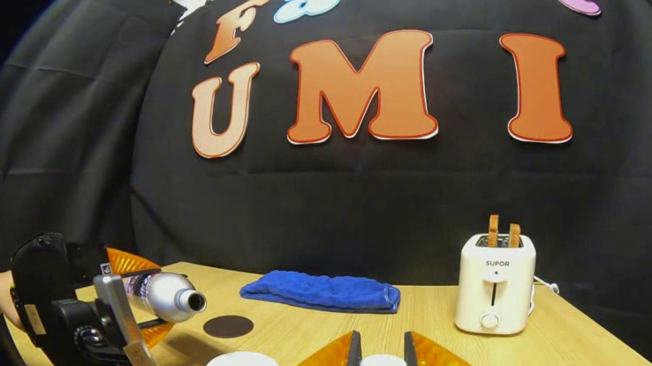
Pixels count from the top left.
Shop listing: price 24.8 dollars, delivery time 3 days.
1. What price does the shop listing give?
24.8 dollars
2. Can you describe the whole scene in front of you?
A light wooden table stands in front of a black fabric backdrop decorated with large orange letters. On the table are a folded blue cloth, a flat dark disc and a white toaster with two brown slices sticking out of the top. On the left, a black gripper with orange fingers is holding a silver bottle, and more orange fingertips show at the bottom edge.
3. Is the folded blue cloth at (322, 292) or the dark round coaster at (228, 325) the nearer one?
the dark round coaster
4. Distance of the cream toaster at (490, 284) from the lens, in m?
0.333 m
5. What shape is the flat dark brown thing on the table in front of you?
Round, like a disc
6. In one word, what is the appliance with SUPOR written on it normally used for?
Toasting
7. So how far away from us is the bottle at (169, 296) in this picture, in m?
0.261 m
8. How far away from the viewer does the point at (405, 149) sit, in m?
0.611 m
